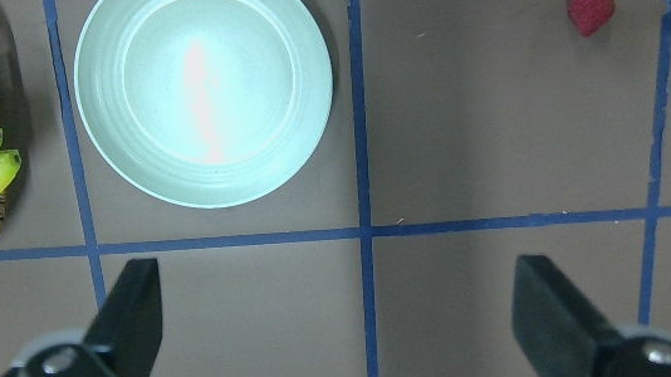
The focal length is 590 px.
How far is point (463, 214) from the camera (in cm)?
49.4
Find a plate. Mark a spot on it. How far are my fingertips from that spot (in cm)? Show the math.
Where the fingertips would meet: at (336, 269), depth: about 15.9 cm
Plate: at (204, 65), depth: about 46.1 cm
Forward = object depth - fingertip depth = 46.1 - 15.9 = 30.2 cm
Right of the fingertips: about -8.2 cm
Down from the fingertips: about -8.6 cm
Distance = sqrt(forward^2 + right^2 + down^2) = sqrt(30.2^2 + (-8.2)^2 + (-8.6)^2) = 32.5 cm
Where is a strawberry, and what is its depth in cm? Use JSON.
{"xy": [589, 5], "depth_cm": 42.1}
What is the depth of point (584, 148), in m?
0.477
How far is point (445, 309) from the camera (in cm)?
51.8
